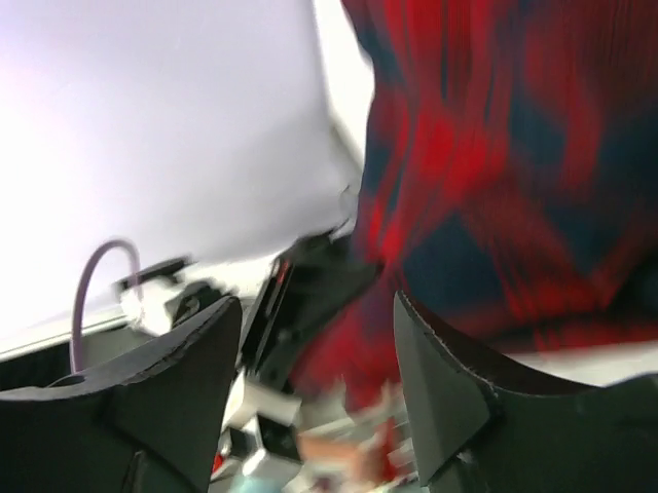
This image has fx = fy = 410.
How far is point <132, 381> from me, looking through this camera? 2.8 inches
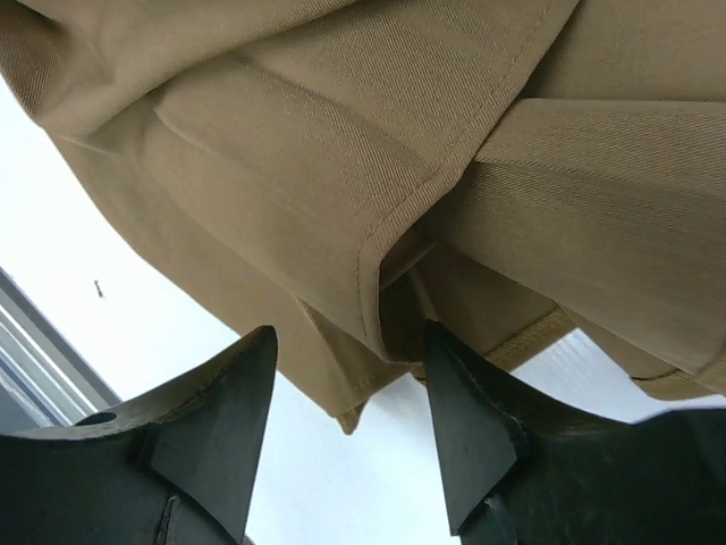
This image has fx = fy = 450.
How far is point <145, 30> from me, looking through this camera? 5.3 inches
